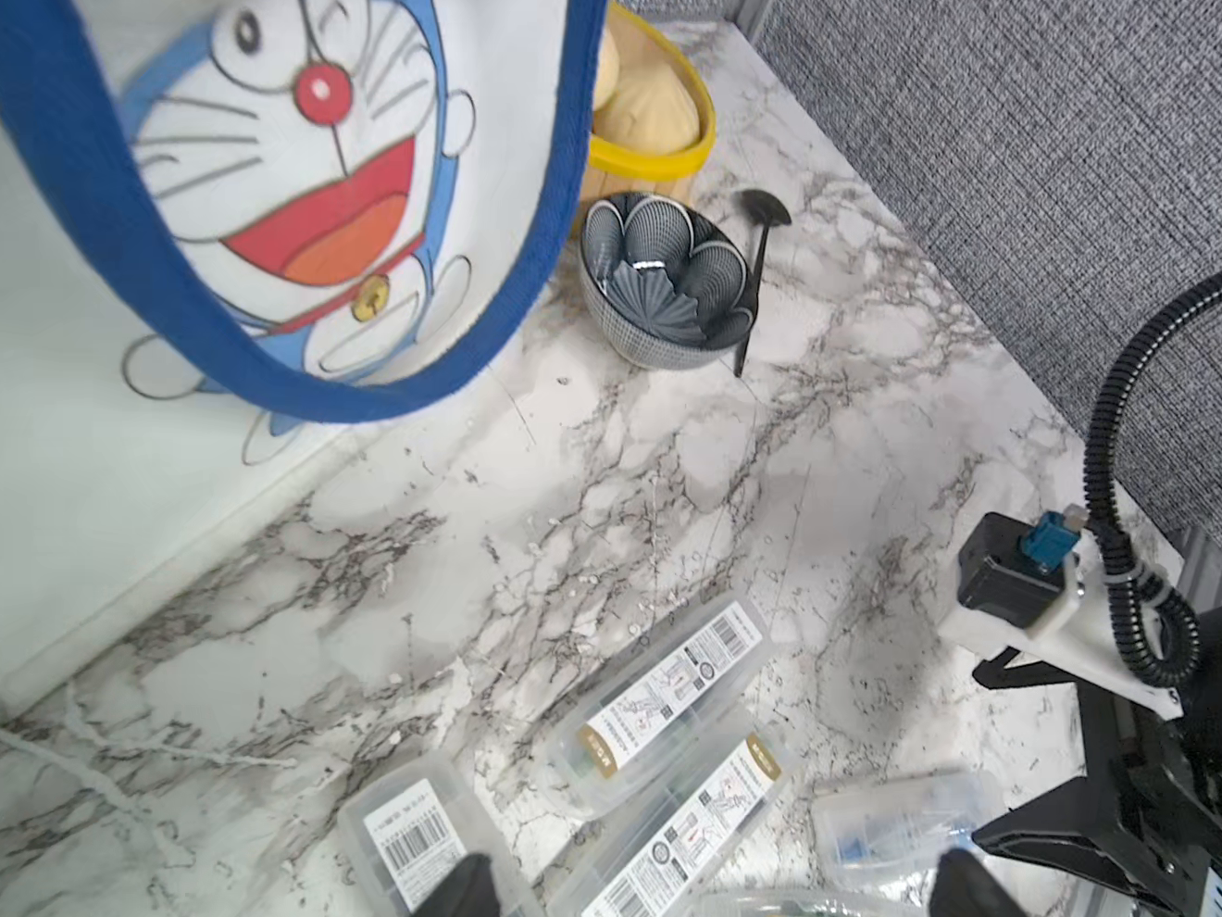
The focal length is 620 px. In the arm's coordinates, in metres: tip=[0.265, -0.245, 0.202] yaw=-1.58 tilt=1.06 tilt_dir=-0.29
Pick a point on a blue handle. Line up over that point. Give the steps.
Blue handle: pixel (9, 6)
Spot straight below the gripper: (492, 899)
Gap right in the image ≈ -0.122 m
Gap up in the image ≈ 0.109 m
Image right, in the arm's axes = (cos(yaw), sin(yaw)) = (cos(-1.58), sin(-1.58)) = (-0.009, -1.000)
Image up, in the arm's axes = (-sin(yaw), cos(yaw)) = (1.000, -0.009)
Move = gap right × image right + gap up × image up = -0.122 × (-0.009, -1.000) + 0.109 × (1.000, -0.009) = (0.110, 0.121) m
Goal = tip + move = (0.265, -0.245) + (0.110, 0.121) = (0.375, -0.124) m
Distance to move = √(0.110² + 0.121²) = 0.164 m
Lined up already (within 0.02 m)? 0.164 ≥ 0.02, so no
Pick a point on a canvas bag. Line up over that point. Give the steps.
Canvas bag: pixel (188, 204)
Spot straight below the gripper: (492, 899)
Gap right in the image ≈ -0.121 m
Gap up in the image ≈ 0.143 m
Image right, in the arm's axes = (cos(yaw), sin(yaw)) = (cos(-1.58), sin(-1.58)) = (-0.009, -1.000)
Image up, in the arm's axes = (-sin(yaw), cos(yaw)) = (1.000, -0.009)
Move = gap right × image right + gap up × image up = -0.121 × (-0.009, -1.000) + 0.143 × (1.000, -0.009) = (0.144, 0.120) m
Goal = tip + move = (0.265, -0.245) + (0.144, 0.120) = (0.409, -0.125) m
Distance to move = √(0.144² + 0.120²) = 0.187 m
Lined up already (within 0.02 m)? 0.187 ≥ 0.02, so no
